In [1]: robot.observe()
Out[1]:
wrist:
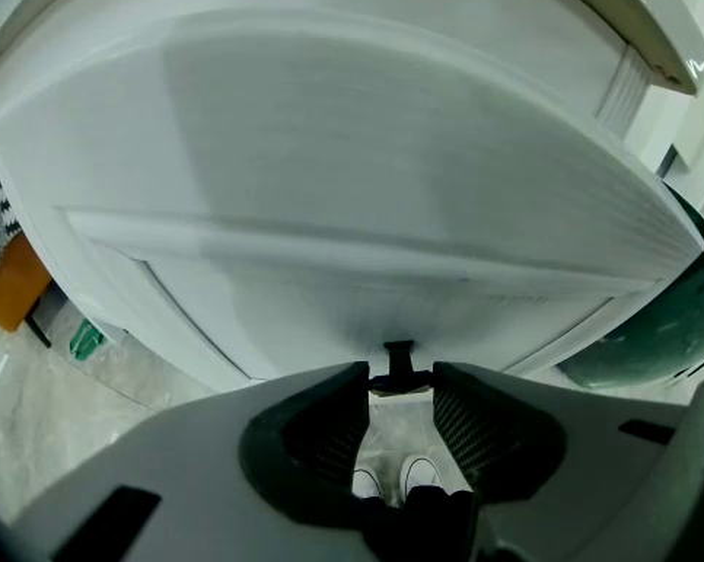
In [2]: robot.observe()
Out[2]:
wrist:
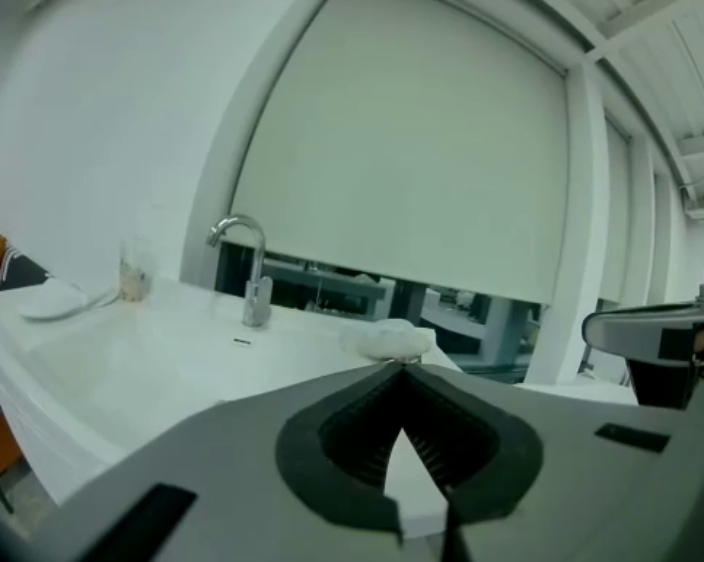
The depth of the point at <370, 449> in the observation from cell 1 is 42.5 centimeters.
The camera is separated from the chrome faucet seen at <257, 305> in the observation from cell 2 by 48.8 centimeters.
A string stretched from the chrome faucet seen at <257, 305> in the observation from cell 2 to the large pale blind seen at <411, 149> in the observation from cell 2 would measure 72.8 centimeters.
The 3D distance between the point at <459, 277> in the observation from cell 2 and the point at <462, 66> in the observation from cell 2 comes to 100.2 centimeters.
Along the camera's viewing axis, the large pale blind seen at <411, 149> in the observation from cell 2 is 70.9 centimeters out.
